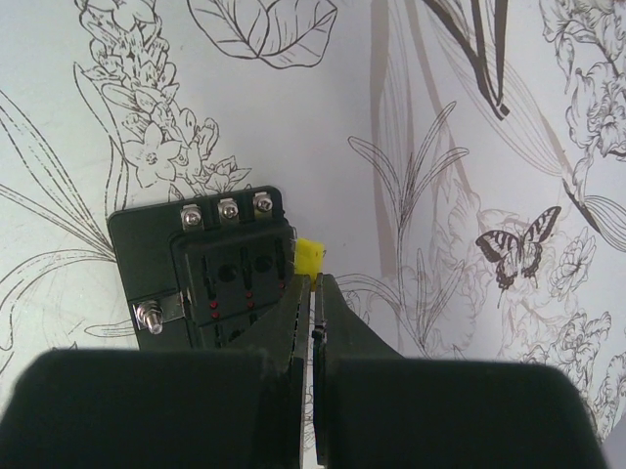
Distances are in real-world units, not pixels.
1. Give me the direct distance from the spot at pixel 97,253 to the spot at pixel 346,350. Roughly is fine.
12cm
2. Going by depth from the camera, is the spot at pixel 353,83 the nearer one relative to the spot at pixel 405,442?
No
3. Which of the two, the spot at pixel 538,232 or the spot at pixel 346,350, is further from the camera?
The spot at pixel 538,232
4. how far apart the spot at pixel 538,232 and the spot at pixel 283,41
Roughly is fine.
23cm
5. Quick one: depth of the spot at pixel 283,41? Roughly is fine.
16cm
